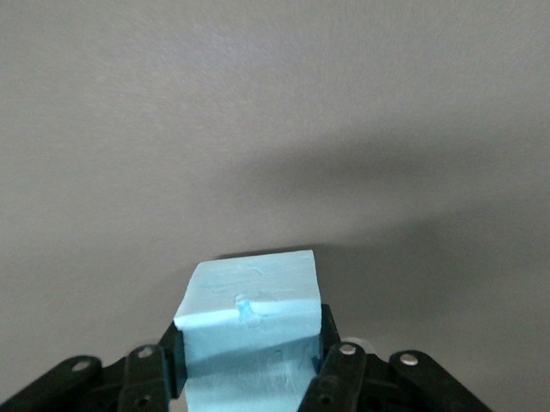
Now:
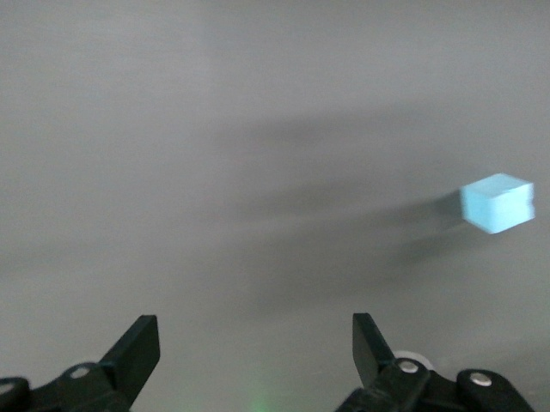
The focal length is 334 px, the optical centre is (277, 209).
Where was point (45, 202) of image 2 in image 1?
[69, 272]
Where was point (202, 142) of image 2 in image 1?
[383, 95]
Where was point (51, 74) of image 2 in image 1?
out of view
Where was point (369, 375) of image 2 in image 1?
on the gripper
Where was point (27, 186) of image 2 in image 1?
[34, 244]
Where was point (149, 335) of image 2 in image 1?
on the gripper
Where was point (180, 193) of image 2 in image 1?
[336, 225]
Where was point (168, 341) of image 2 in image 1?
out of view
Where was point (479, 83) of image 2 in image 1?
out of view
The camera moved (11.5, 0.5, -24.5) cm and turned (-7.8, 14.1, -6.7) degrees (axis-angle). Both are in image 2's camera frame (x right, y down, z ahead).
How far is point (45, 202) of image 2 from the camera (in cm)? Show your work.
Same point in image 1: (69, 272)
Lens distortion: small
Without the rotation = (69, 272) rotated by (7.8, -14.1, 6.7) degrees = (-70, 199)
Disparity in x = -70 - 45 = -115 px
Pixels from centre = -70 - 277 = -347 px
Depth = (focal length * move right - pixels from centre * move ahead) / disparity = (334 * 11.5 - (-347) * (-24.5)) / (-115) = (3841 - 8501.5) / (-115) = -4660.5 / (-115) = 40.5 cm
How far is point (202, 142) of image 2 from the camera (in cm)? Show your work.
Same point in image 1: (383, 95)
Lens distortion: small
Without the rotation = (383, 95) rotated by (7.8, -14.1, 6.7) degrees = (316, 58)
Disparity in x = 316 - 202 = 114 px
Pixels from centre = 316 - 277 = 39 px
Depth = (focal length * move right - pixels from centre * move ahead) / disparity = (334 * 11.5 - 39 * (-24.5)) / 114 = (3841 - (-955.5)) / 114 = 4796.5 / 114 = 42.1 cm
